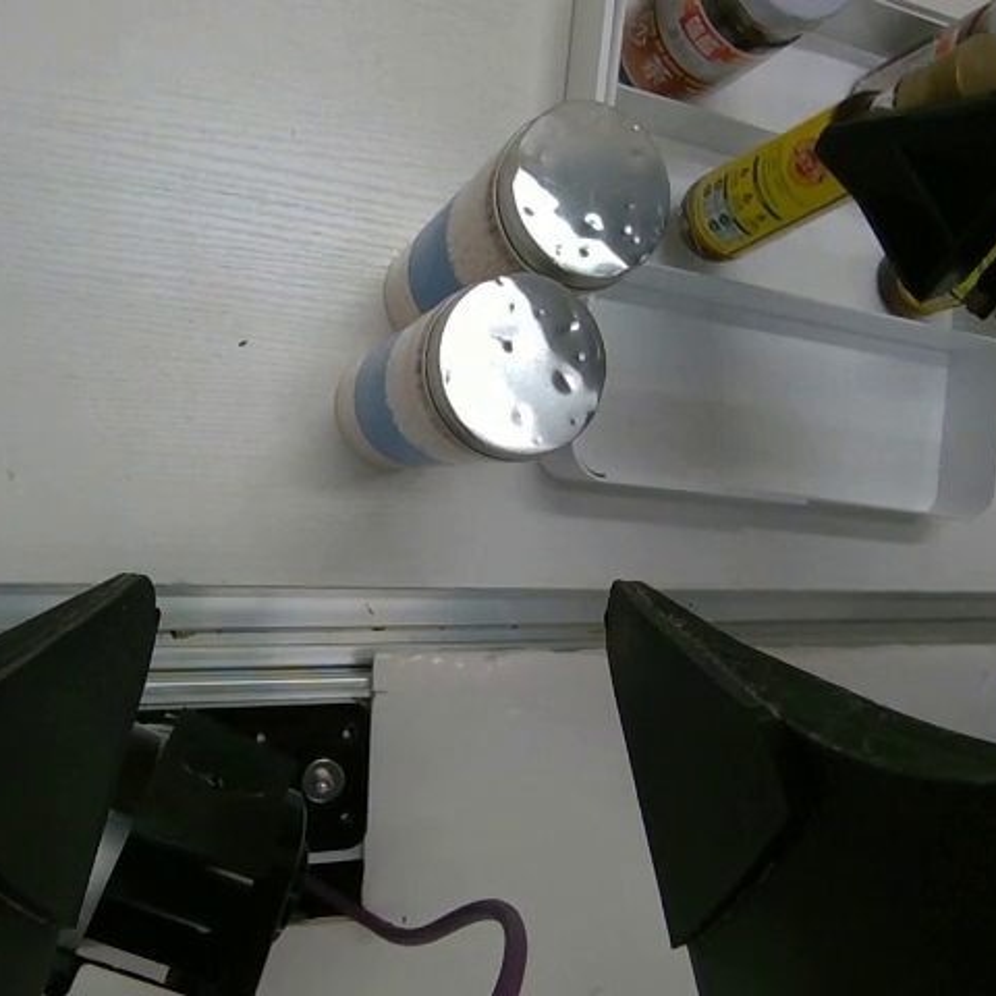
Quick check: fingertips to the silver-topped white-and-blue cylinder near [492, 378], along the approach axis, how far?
10.5 centimetres.
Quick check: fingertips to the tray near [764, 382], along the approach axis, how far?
25.5 centimetres.
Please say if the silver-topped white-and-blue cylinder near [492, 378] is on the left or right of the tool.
Right.
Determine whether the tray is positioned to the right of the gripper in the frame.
Yes.
